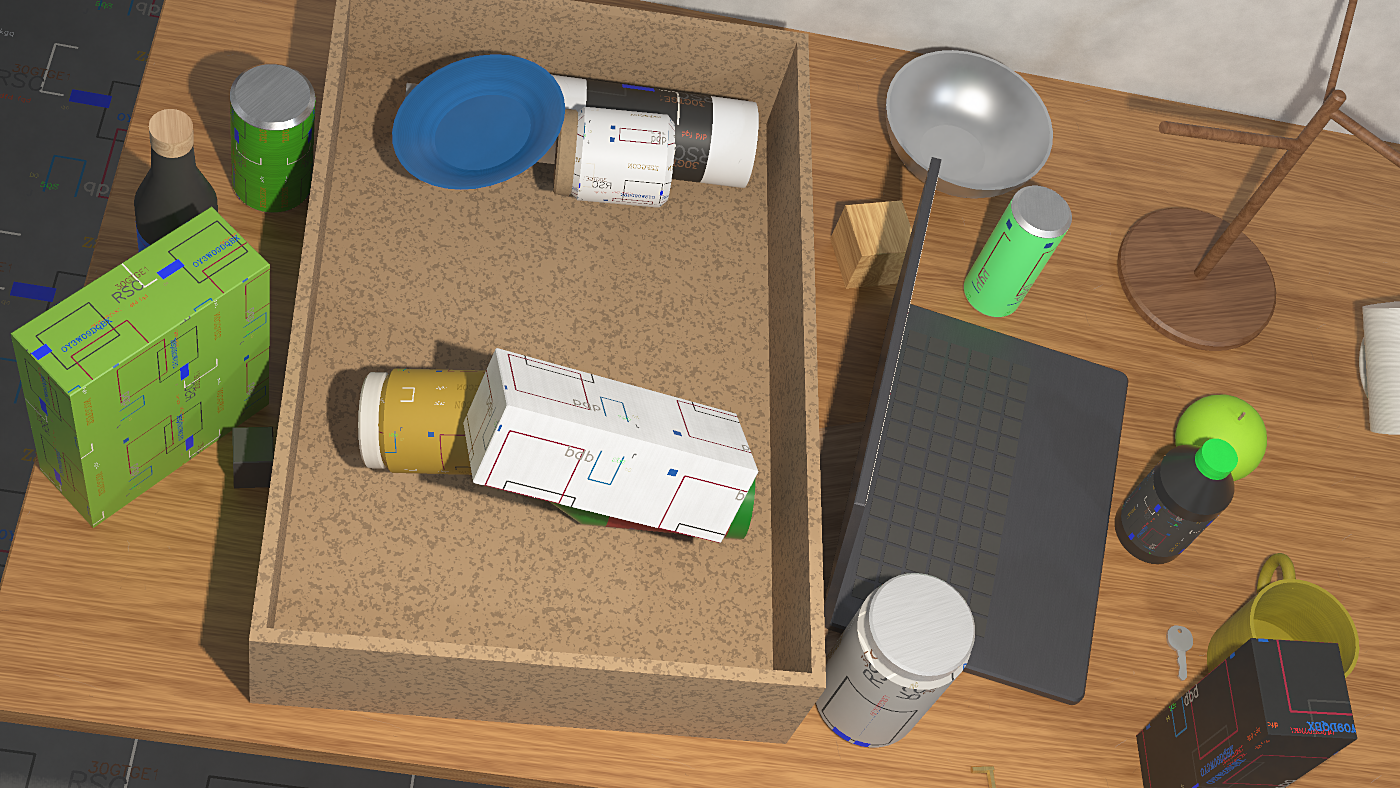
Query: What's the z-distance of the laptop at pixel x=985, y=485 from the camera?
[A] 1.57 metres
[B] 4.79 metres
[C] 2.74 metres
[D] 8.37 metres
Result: A
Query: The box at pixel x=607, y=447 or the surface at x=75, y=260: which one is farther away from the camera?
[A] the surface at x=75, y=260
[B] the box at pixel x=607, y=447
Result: A
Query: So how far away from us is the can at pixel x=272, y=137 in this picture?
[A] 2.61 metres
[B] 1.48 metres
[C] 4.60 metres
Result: B
